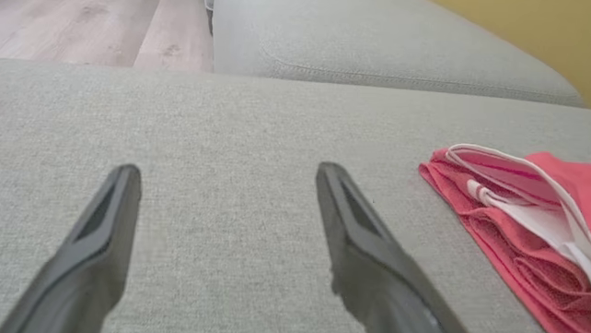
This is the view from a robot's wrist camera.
So how far away from us is the surface at (248, 91) in this picture? Answer in centimeters. Number only.
41.6
Which is further into the scene, the surface at (1, 243) or the surface at (420, 308)?
surface at (1, 243)
From where this photo was taken, how far away is the surface at (63, 14)? Answer in centimeters. Number only.
172.7
Roughly how far is the surface at (88, 25) from the surface at (420, 308) in the actual scene? Answer in centimeters. Number only.
188.2
Compute the depth of the surface at (88, 25) in camera coordinates. Answer in centimeters. Number only.
165.8
I'd like the distance from the camera to the surface at (559, 190). Answer in centimeters. Number only.
25.4
